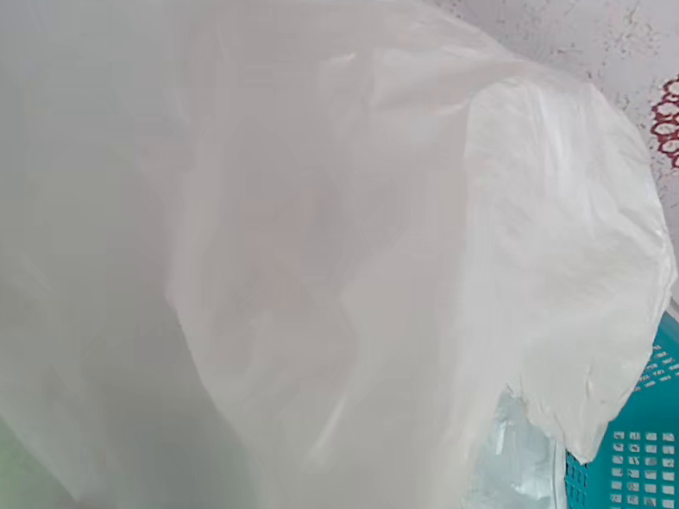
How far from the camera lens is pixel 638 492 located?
0.488 metres

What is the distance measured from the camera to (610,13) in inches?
19.15

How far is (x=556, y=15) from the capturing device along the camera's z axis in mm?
502

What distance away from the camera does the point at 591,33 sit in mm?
504

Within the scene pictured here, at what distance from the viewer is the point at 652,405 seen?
0.503 metres

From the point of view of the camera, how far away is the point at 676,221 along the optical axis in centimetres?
63.3
